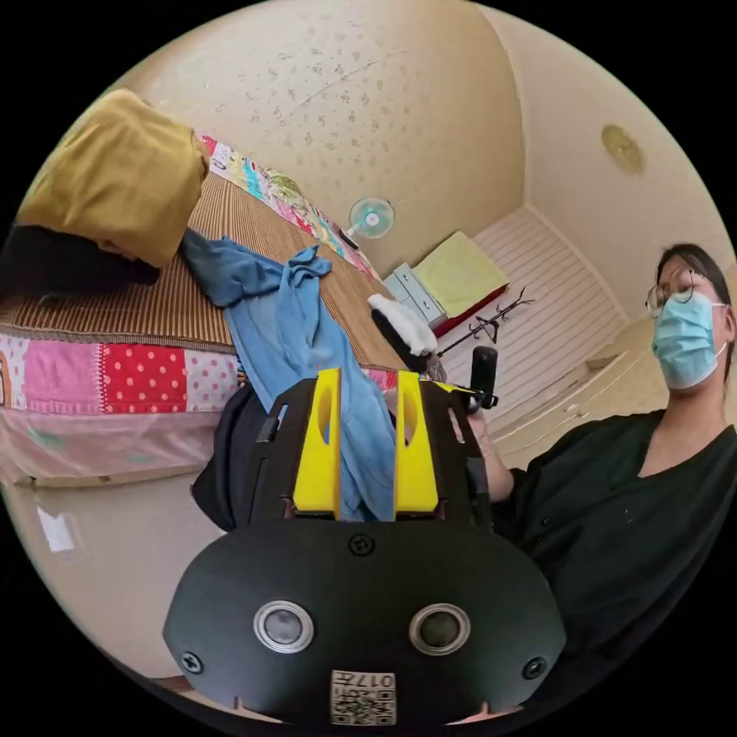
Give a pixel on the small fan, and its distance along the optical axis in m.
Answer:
x=371, y=217, 1.45 metres
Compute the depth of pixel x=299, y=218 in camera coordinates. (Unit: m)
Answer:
0.93
